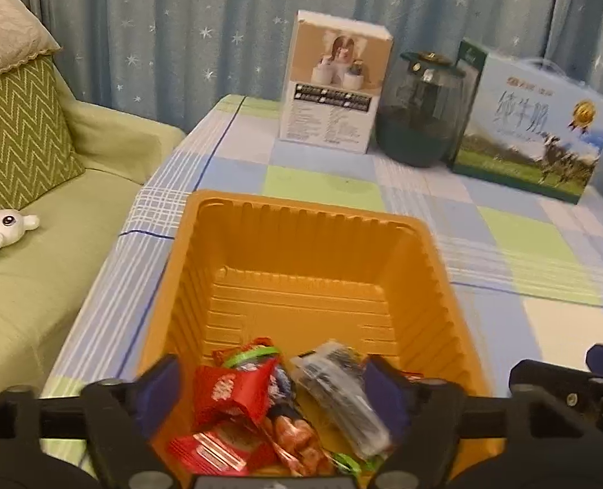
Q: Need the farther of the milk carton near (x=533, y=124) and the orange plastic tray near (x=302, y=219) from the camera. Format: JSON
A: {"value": "milk carton"}
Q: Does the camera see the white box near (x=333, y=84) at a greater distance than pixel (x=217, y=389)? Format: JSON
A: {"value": true}
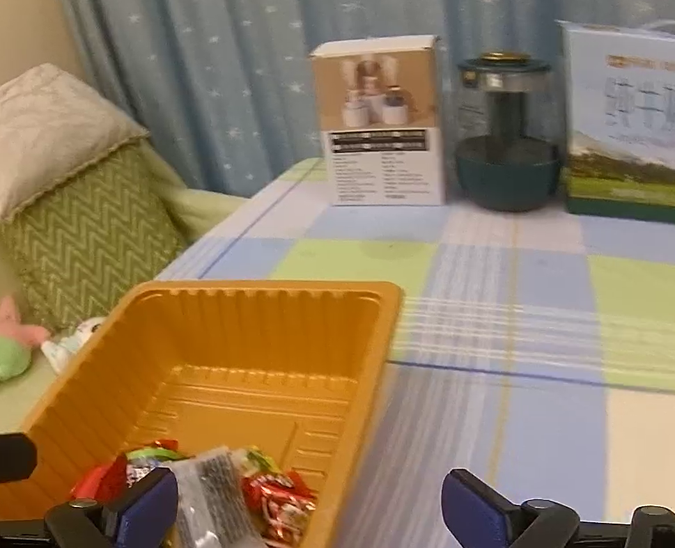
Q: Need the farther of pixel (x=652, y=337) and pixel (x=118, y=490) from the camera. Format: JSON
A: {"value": "pixel (x=652, y=337)"}
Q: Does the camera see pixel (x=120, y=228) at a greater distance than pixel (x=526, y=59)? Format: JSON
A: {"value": true}
